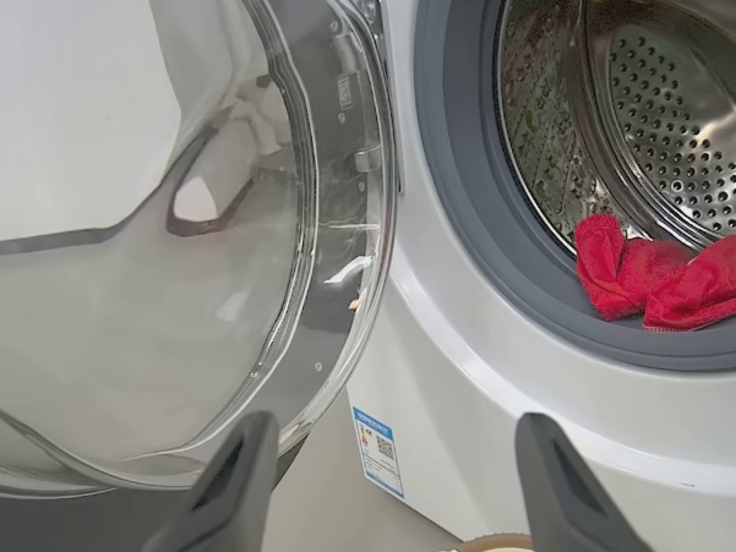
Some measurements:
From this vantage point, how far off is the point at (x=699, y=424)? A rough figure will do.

around 0.38 m

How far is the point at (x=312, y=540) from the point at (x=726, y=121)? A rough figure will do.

around 0.65 m

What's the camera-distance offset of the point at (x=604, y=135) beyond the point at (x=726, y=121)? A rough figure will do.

around 0.11 m

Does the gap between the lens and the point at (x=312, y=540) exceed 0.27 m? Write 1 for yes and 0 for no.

1

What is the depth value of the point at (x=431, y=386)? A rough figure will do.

around 0.55 m

